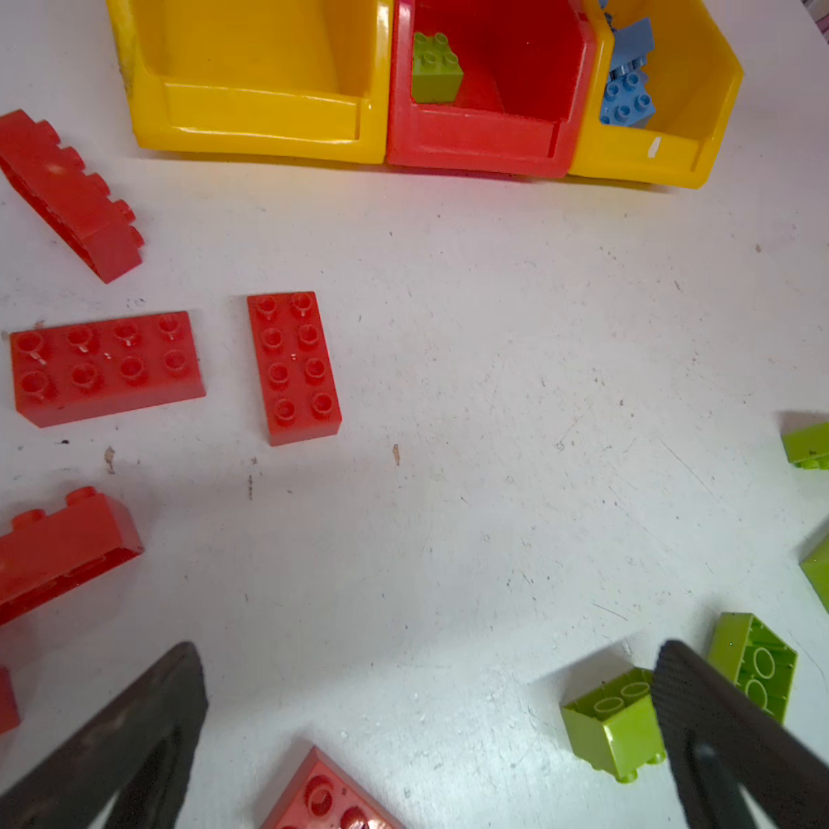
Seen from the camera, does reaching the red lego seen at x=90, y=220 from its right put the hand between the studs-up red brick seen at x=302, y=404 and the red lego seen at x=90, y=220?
yes
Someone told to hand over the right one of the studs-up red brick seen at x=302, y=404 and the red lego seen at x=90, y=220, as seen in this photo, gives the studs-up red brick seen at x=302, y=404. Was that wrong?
no
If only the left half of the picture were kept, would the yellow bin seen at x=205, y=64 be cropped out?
no
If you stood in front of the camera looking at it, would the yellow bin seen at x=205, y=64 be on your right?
yes
